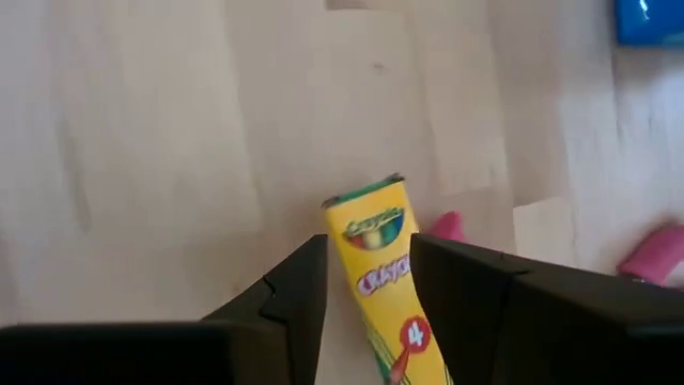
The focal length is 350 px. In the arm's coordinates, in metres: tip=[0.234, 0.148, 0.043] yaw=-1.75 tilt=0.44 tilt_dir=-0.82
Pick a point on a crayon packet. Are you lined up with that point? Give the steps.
Crayon packet: pixel (381, 266)
Going straight down, the gripper lands at: (346, 237)
Offset right in the picture ≈ 0.014 m
Offset up in the picture ≈ -0.013 m
Picture right, in the arm's axes = (cos(yaw), sin(yaw)) = (cos(-1.75), sin(-1.75)) = (-0.178, -0.984)
Picture up, in the arm's axes = (-sin(yaw), cos(yaw)) = (0.984, -0.178)
Move = offset right × picture right + offset up × picture up = 0.014 × (-0.178, -0.984) + (-0.013) × (0.984, -0.178) = (-0.015, -0.011) m
Goal = tip + move = (0.234, 0.148) + (-0.015, -0.011) = (0.219, 0.137) m
Length of the move = √((-0.015)² + (-0.011)²) = 0.019 m
Lined up (within 0.02 m)? 0.019 < 0.02, so yes
